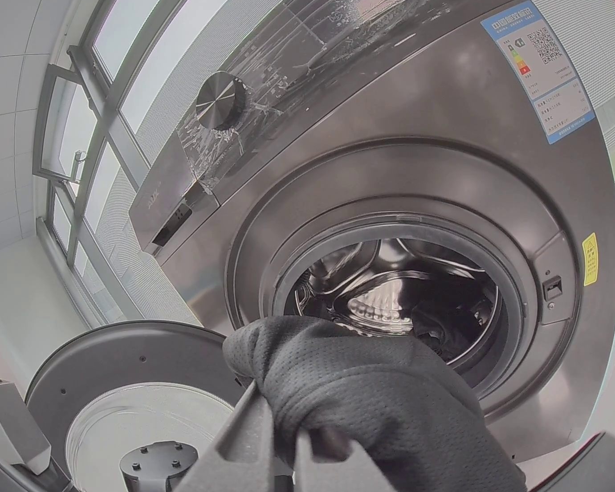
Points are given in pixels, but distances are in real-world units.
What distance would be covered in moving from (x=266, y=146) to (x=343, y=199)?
0.088 metres

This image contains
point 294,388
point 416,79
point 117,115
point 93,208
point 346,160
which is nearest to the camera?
point 294,388

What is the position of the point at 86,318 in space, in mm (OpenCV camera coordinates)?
(-3248, 1080, 2415)

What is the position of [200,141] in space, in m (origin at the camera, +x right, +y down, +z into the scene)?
(-0.115, -0.116, 0.225)

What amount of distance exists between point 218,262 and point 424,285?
454 mm

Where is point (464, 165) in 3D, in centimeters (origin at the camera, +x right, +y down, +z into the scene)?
(12.9, -6.5, 16.7)

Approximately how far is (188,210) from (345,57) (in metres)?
0.243

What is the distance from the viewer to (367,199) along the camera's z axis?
211 millimetres

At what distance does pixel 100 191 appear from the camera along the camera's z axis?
1.538 m

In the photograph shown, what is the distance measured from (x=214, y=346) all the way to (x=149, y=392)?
110 millimetres

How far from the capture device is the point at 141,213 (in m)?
0.314

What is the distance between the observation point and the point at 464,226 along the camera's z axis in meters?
0.187

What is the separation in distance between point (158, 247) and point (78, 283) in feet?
12.828

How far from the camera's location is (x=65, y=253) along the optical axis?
2381 millimetres

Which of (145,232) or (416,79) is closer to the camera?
(416,79)

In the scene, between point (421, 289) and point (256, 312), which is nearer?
point (256, 312)

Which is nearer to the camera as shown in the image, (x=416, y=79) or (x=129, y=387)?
(x=416, y=79)

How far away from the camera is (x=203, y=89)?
0.191 m

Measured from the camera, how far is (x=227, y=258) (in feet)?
0.945

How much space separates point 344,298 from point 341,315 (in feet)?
0.182

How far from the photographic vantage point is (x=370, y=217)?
0.699ft

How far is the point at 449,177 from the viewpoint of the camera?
0.177m

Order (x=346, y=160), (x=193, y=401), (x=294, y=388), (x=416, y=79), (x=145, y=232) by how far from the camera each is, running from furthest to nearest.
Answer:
(x=145, y=232)
(x=193, y=401)
(x=346, y=160)
(x=416, y=79)
(x=294, y=388)
